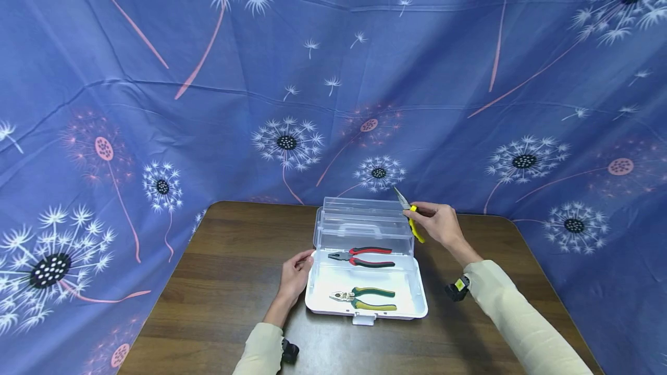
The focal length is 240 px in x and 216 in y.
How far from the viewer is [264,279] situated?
2.089 feet

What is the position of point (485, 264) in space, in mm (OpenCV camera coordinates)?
(269, 144, 412)

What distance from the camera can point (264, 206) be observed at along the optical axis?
2.730 ft

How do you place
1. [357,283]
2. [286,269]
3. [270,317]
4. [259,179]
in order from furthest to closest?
[259,179] → [357,283] → [286,269] → [270,317]

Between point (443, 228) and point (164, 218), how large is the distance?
2.044 ft

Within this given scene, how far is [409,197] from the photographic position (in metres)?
0.774

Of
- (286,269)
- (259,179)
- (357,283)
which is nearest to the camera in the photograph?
(286,269)

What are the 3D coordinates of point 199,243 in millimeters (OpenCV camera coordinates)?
(-376, 182, 709)

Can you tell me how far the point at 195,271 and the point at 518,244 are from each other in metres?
0.927

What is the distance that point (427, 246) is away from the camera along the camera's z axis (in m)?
0.751

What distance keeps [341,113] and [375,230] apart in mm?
416

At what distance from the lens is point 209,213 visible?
79.7 centimetres

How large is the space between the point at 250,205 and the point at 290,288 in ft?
1.372

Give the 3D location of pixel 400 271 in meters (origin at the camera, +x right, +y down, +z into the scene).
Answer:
(0.201, 0.256, 0.667)

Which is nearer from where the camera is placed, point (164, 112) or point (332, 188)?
point (164, 112)

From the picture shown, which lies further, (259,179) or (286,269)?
(259,179)

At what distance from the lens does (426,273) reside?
0.697 meters

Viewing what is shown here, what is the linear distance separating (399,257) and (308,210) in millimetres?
338

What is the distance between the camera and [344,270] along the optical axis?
26.72 inches

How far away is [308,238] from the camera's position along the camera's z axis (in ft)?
2.380

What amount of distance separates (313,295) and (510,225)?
2.253 ft

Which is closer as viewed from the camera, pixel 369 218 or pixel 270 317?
pixel 270 317

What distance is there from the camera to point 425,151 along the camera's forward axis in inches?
24.51
